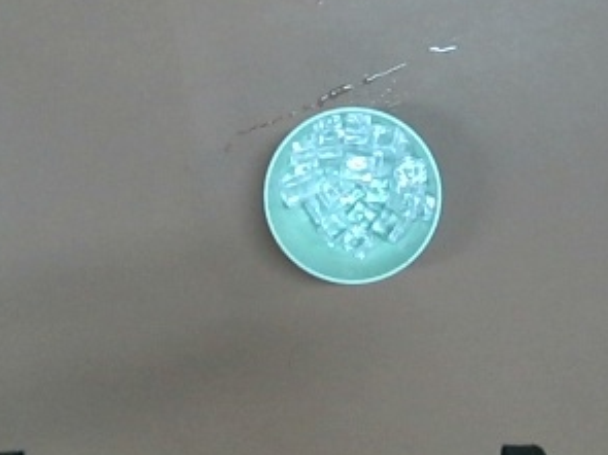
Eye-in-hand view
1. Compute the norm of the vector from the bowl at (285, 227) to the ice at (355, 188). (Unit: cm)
6.2 cm.
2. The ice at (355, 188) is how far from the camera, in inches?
24.5 in.
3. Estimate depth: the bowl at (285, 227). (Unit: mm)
621 mm.
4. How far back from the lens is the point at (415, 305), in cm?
66.3 cm.
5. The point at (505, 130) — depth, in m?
0.640 m.
